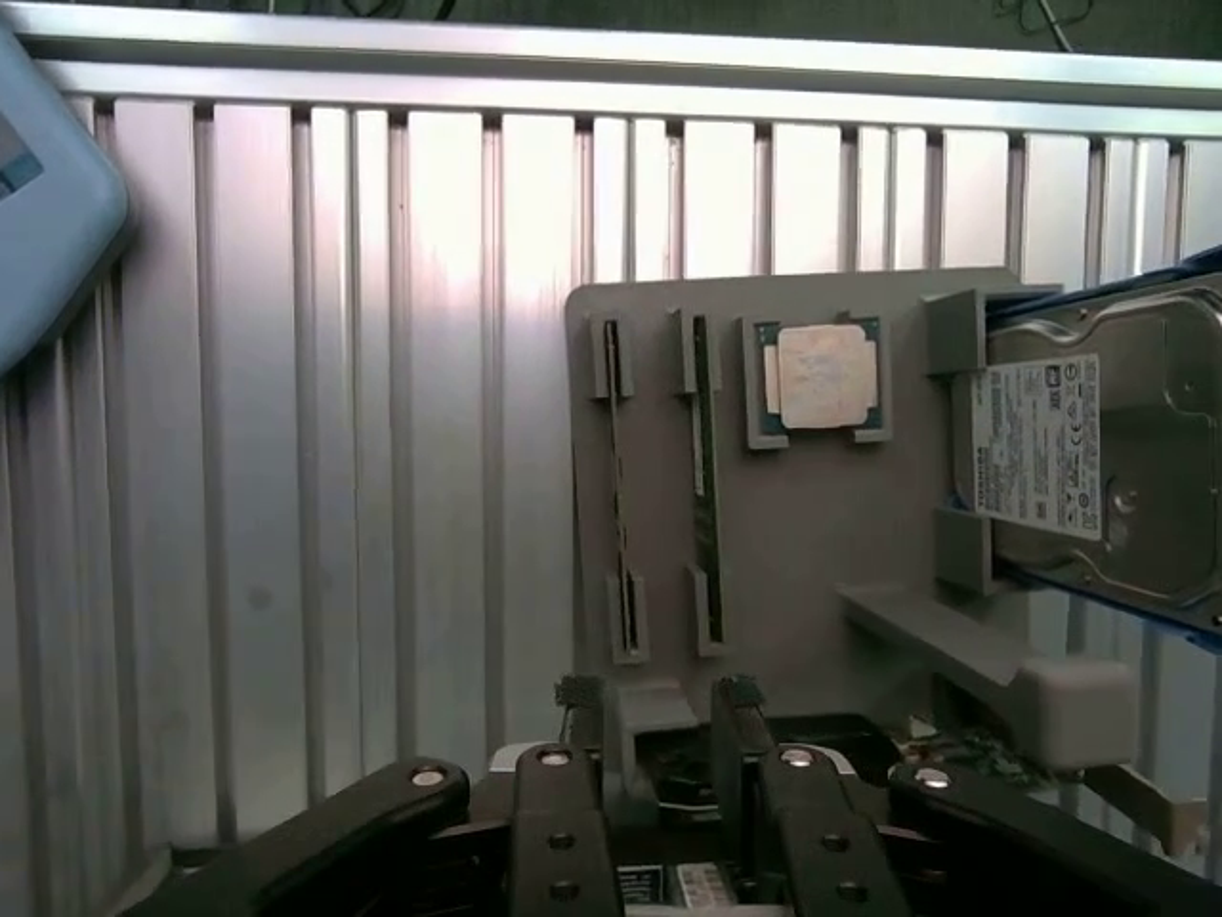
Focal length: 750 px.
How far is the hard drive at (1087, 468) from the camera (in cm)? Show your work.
Physical size ~ 10.3 cm
Endpoints: (1087, 295), (1087, 595)
Apparent size = 595 - 295 = 300 px
Depth = focal length * physical size / apparent size = 750 * 10.3 / 300 = 25.8 cm
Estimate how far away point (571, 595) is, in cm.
33.5
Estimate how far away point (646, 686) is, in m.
0.330
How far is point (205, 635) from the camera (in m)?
0.322
